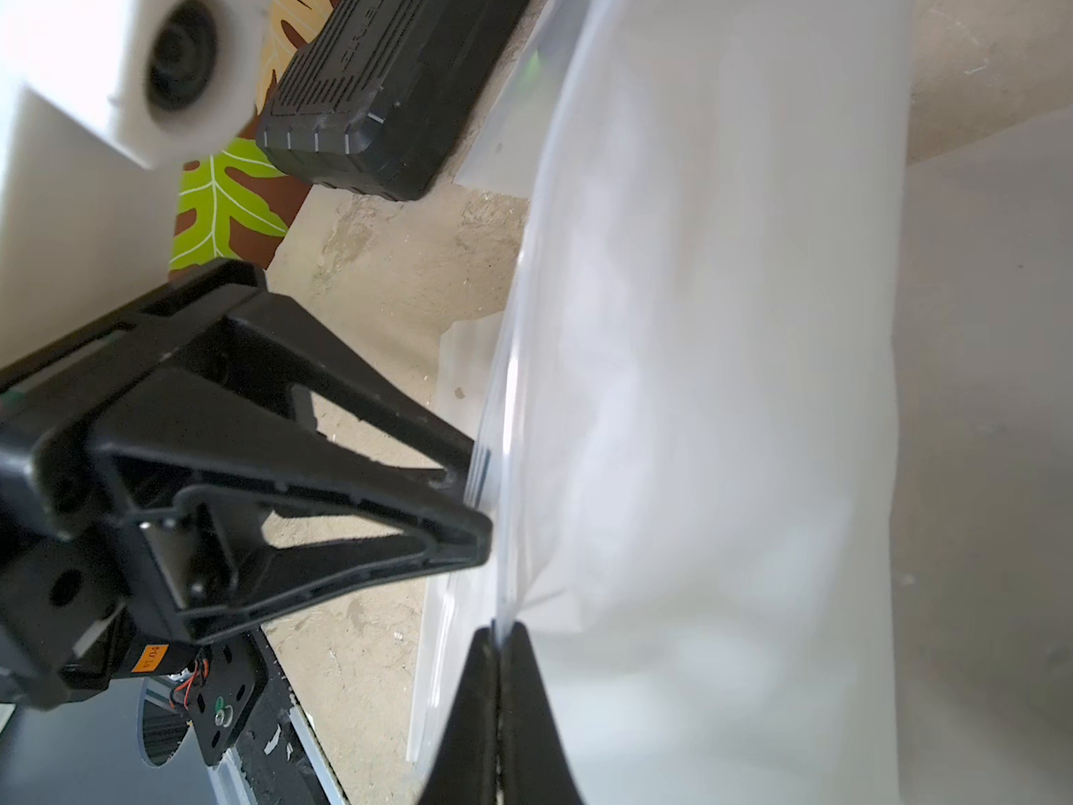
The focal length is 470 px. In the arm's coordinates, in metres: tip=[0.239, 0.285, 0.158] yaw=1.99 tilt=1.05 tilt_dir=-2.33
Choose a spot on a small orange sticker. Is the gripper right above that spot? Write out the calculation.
Small orange sticker: pixel (150, 658)
Where the gripper would land: (684, 649)
Gap right in the image ≈ -0.379 m
Gap up in the image ≈ -0.011 m
Image right, in the arm's axes = (cos(yaw), sin(yaw)) = (cos(1.99), sin(1.99)) = (-0.407, 0.913)
Image up, in the arm's axes = (-sin(yaw), cos(yaw)) = (-0.913, -0.407)
Move = gap right × image right + gap up × image up = -0.379 × (-0.407, 0.913) + (-0.011) × (-0.913, -0.407) = (0.164, -0.342) m
Target = tip + move = (0.239, 0.285) + (0.164, -0.342) = (0.403, -0.057) m
Distance to move = √(0.164² + (-0.342)²) = 0.379 m
Lined up (within 0.02 m)? 0.379 ≥ 0.02, so no
